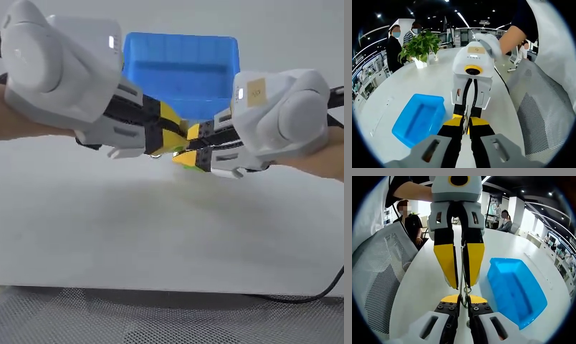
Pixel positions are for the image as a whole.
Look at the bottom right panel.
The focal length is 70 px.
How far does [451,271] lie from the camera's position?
7.1cm

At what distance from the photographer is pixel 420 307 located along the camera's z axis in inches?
4.34

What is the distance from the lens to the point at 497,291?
0.14m

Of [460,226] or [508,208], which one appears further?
[508,208]

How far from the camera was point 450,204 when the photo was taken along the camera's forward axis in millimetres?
88

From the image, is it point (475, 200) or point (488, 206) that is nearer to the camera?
point (475, 200)

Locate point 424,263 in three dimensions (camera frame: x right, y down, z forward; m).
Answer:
(-0.130, 0.005, 0.213)

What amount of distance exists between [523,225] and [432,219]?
16.284 ft

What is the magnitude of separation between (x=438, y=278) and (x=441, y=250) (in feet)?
0.41

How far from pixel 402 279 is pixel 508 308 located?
0.847 feet

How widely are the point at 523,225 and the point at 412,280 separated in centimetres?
504.4

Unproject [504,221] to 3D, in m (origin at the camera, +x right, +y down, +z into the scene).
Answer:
(1.115, -1.117, 1.637)

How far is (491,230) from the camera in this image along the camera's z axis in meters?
0.64

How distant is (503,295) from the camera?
0.383 feet

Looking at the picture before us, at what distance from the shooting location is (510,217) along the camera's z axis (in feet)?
9.39

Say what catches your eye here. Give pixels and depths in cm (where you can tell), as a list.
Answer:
- glossy blue plastic container (516,288): 16.3 cm
- smooth white tabletop (422,292): 13.9 cm
- tweezers (463,275)

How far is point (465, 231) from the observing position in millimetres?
83

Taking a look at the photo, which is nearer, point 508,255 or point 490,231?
point 508,255
